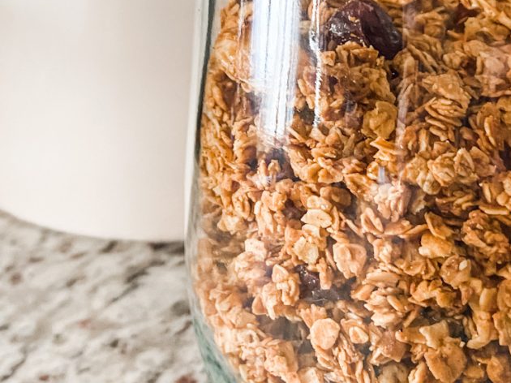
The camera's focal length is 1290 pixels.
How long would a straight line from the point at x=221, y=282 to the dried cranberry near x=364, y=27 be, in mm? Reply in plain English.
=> Best guess: 48 mm.
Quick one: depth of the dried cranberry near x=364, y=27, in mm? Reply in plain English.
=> I'd estimate 187 mm.
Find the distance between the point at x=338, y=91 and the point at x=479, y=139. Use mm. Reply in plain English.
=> approx 22 mm
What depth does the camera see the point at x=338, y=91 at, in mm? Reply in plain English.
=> Around 187 mm.
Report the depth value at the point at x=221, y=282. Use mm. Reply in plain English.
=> It's about 201 mm away.
